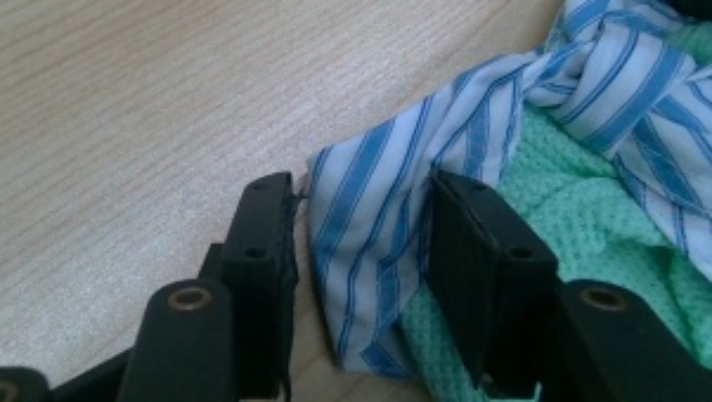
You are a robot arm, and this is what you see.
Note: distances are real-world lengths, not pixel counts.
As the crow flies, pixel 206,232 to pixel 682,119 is 0.099 m.
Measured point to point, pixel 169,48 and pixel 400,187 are 0.062 m apart.
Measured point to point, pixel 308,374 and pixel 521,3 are 0.103 m apart.
